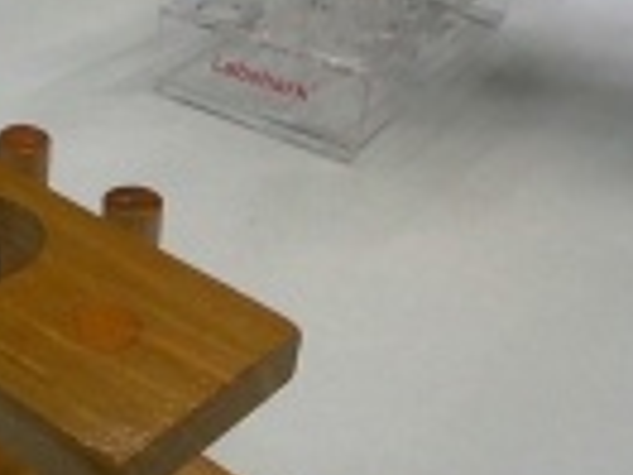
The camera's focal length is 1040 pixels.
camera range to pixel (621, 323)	29 centimetres
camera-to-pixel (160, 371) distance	12 centimetres
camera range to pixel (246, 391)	13 centimetres
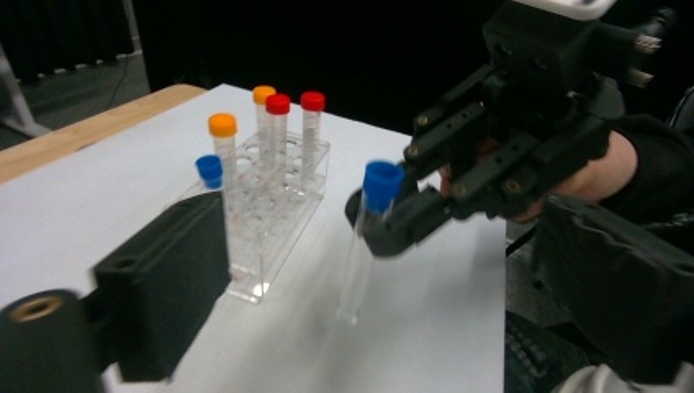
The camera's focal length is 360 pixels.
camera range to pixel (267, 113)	34 centimetres
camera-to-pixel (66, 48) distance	199 centimetres
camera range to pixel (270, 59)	115 centimetres
